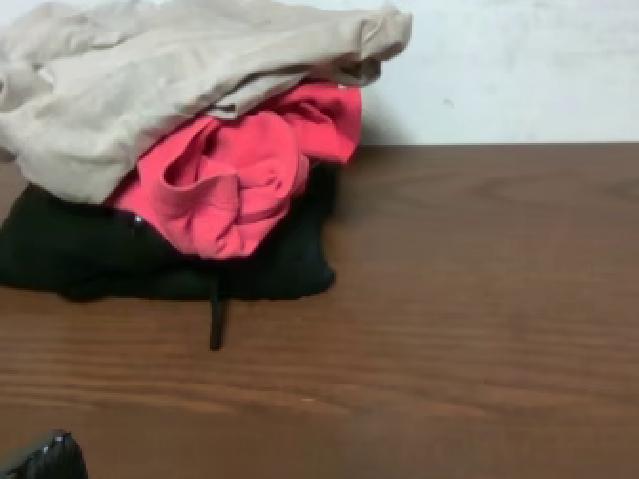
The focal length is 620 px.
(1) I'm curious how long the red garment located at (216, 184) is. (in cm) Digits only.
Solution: 13.6
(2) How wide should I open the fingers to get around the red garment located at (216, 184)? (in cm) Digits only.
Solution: 6.8
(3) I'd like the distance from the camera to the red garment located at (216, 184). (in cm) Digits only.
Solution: 34.3
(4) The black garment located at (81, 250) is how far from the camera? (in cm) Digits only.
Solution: 38.2
